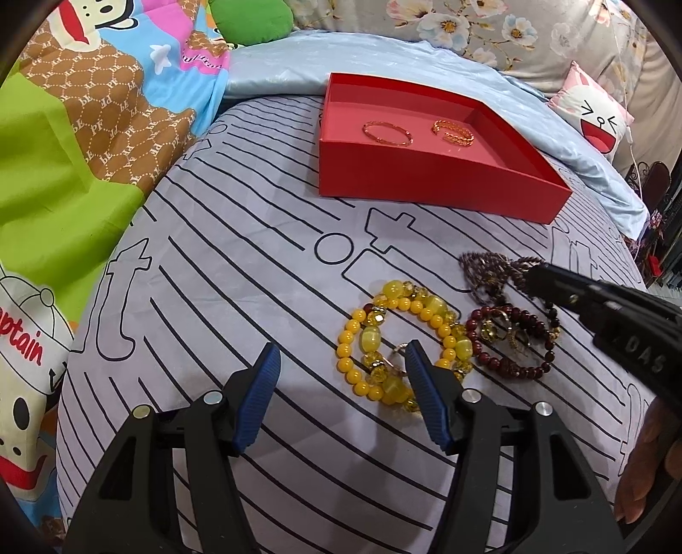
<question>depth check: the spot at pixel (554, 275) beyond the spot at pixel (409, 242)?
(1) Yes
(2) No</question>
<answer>(2) No</answer>
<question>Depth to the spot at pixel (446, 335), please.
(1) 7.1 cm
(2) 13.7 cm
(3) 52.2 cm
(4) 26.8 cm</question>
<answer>(2) 13.7 cm</answer>
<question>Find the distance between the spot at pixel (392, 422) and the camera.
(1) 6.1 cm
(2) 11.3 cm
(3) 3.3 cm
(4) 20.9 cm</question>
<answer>(2) 11.3 cm</answer>
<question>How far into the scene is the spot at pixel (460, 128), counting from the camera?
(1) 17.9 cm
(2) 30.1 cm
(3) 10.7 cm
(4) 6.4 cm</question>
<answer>(2) 30.1 cm</answer>
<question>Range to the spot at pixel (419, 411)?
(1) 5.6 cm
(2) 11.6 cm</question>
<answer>(2) 11.6 cm</answer>
